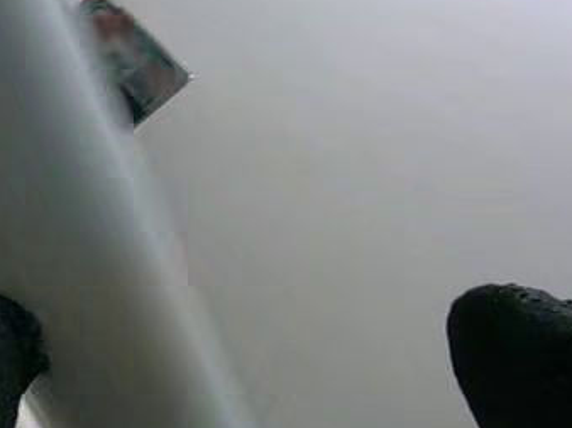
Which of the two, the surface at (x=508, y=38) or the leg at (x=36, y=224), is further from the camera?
Farther: the surface at (x=508, y=38)
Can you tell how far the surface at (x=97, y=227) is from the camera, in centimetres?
Looks like 9 centimetres.
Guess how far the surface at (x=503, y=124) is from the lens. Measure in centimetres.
Estimated at 90 centimetres.
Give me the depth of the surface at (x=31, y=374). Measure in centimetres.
Maybe 9 centimetres.
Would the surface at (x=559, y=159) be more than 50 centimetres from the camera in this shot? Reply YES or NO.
YES
